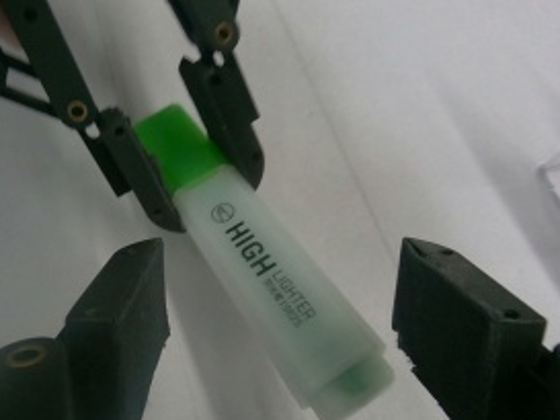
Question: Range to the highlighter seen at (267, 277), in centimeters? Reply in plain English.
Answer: Along the camera's viewing axis, the highlighter seen at (267, 277) is 12.3 centimeters out.

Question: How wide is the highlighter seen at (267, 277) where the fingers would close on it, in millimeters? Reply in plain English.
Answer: The highlighter seen at (267, 277) is roughly 24 millimeters across.

